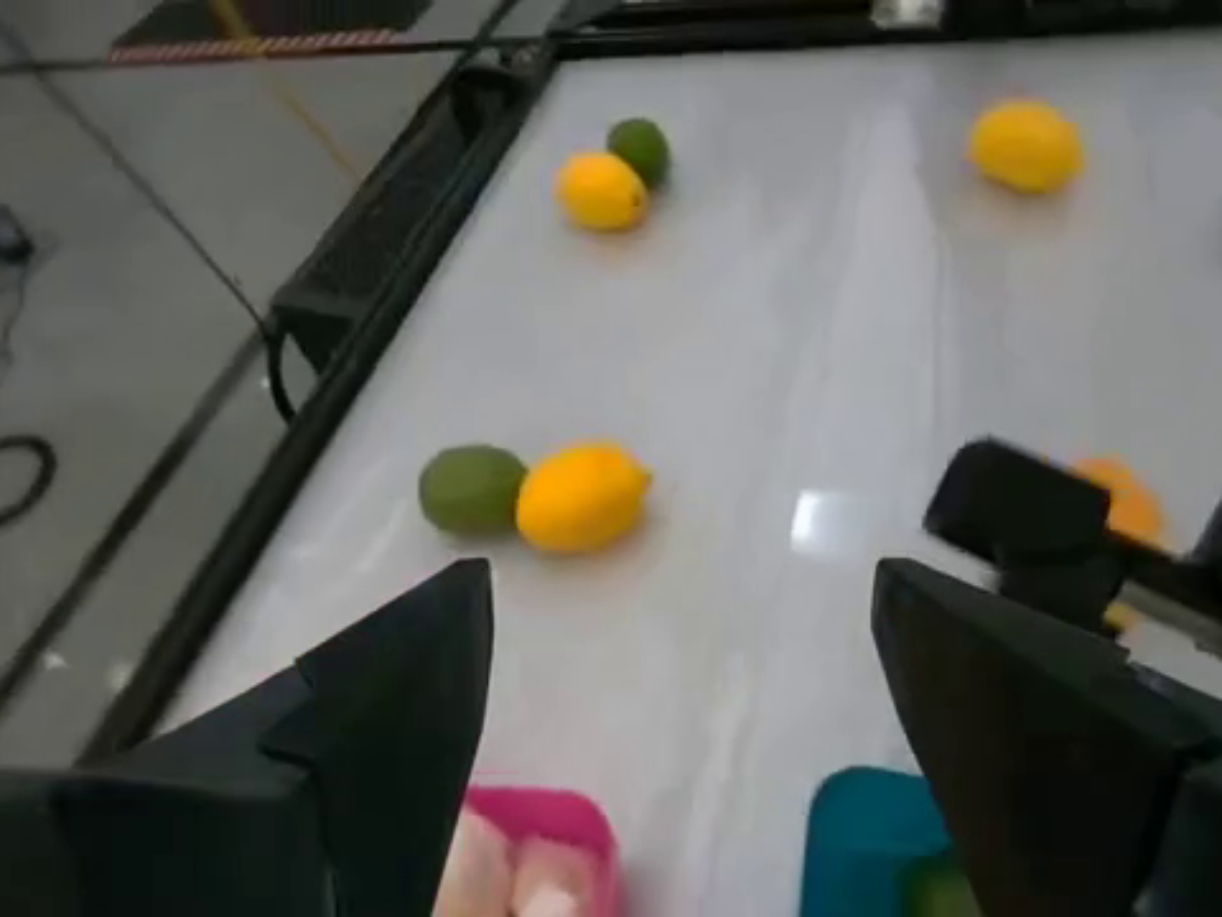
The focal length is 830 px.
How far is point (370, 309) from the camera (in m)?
0.567
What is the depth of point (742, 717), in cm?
36.7
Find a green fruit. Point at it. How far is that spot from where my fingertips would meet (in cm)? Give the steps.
Where the fingertips would meet: pixel (684, 611), depth ≈ 11.0 cm
Green fruit: pixel (637, 141), depth ≈ 58.7 cm
Ahead = object depth − fingertip depth = 58.7 − 11.0 = 47.7 cm
Right of the fingertips ≈ 1.1 cm
Down from the fingertips ≈ -25.1 cm
Distance = √(ahead² + right² + down²) = √(47.7² + 1.1² + (-25.1)²) = 53.9 cm
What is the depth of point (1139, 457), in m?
0.402
